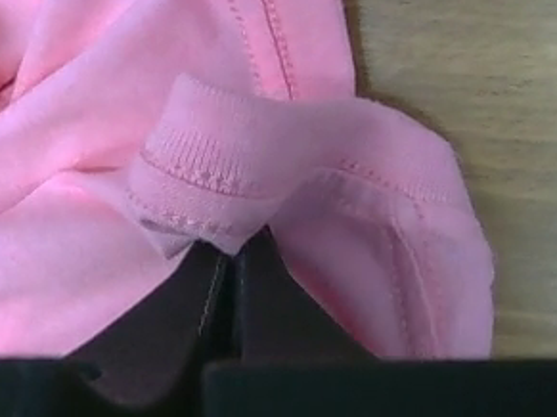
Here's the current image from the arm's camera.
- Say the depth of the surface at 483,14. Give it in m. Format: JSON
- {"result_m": 0.146}
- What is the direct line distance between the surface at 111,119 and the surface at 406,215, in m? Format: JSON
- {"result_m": 0.064}
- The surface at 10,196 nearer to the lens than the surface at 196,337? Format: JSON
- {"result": false}
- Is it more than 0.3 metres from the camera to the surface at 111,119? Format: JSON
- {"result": false}
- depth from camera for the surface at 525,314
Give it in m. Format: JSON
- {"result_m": 0.156}
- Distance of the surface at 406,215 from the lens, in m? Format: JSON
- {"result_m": 0.143}
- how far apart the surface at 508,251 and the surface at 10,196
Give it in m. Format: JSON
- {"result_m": 0.107}
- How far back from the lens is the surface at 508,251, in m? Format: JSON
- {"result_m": 0.154}
